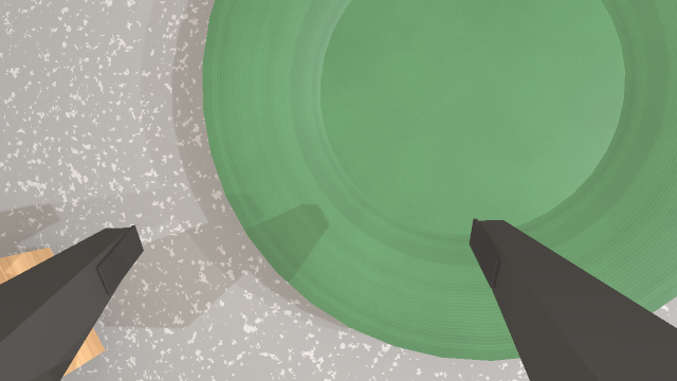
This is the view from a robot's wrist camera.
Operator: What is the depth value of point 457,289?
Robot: 5.0 inches
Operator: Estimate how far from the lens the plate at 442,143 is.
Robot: 5.2 inches
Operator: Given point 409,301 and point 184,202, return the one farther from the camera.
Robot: point 184,202
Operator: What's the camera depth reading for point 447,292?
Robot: 5.0 inches
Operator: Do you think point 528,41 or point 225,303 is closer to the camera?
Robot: point 528,41
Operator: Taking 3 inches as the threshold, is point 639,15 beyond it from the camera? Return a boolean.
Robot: true
